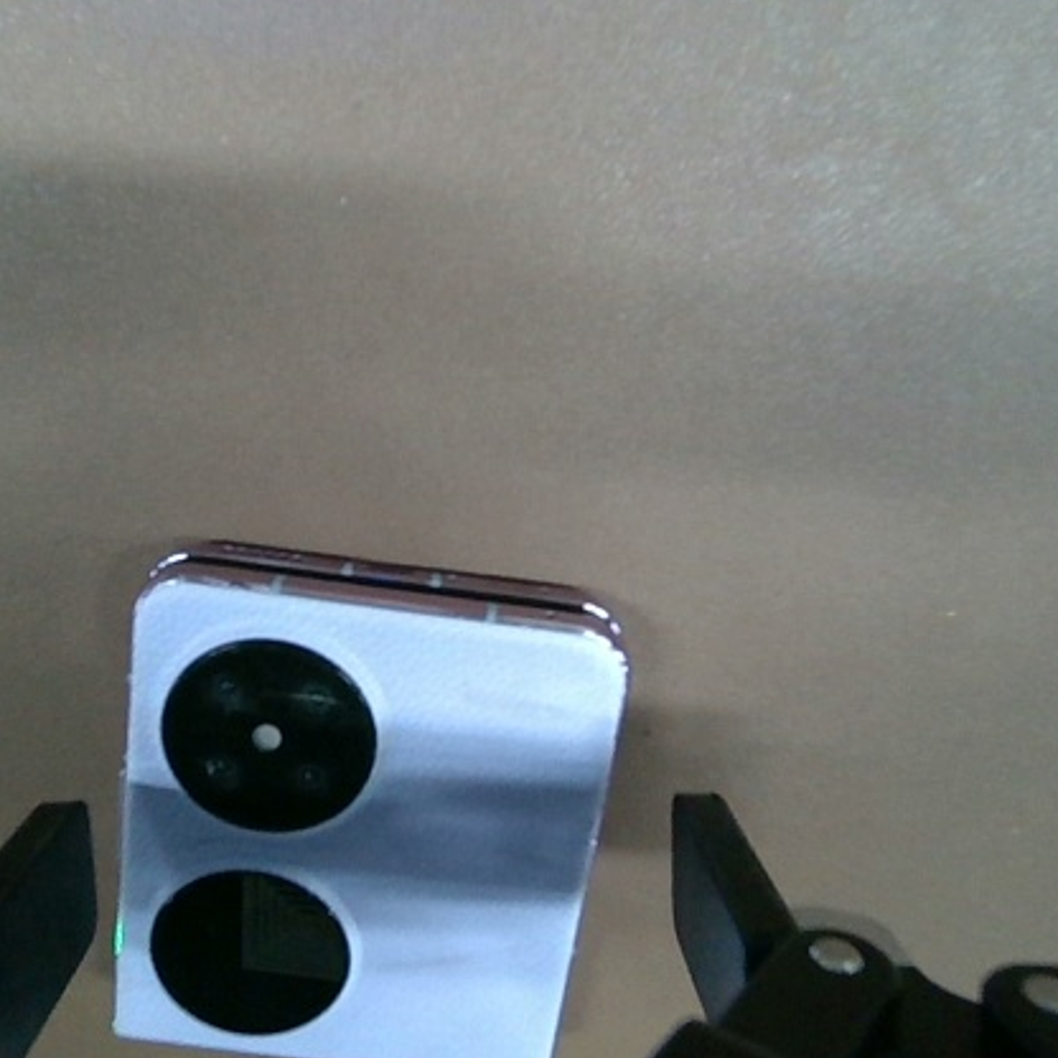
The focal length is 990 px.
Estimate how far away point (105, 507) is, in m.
0.154
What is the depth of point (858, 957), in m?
0.102
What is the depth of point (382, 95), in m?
0.138
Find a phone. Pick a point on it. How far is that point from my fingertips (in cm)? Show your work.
Where the fingertips would meet: pixel (384, 815), depth ≈ 16.4 cm
Phone: pixel (372, 746), depth ≈ 14.3 cm
Ahead = object depth - fingertip depth = 14.3 - 16.4 = -2.1 cm
Right of the fingertips ≈ 0.0 cm
Down from the fingertips ≈ -1.8 cm
Total distance = √(ahead² + right² + down²) = √((-2.1)² + 0.0² + (-1.8)²) = 2.8 cm
